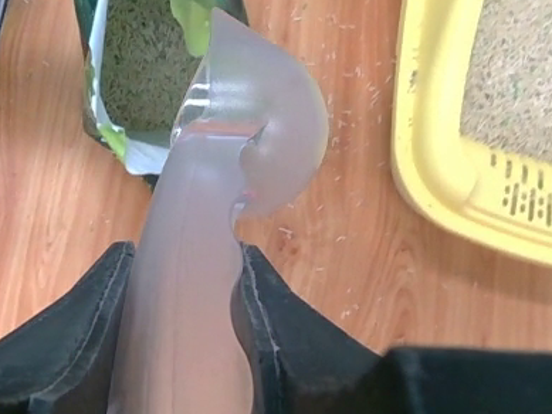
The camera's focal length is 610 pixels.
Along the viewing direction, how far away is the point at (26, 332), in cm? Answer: 9 cm
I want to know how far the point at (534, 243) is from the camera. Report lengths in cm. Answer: 46 cm
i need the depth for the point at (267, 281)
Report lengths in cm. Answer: 12 cm
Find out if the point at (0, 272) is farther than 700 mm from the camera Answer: no
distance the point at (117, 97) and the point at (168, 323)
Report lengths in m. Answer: 0.20 m
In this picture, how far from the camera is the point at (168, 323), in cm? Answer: 11 cm
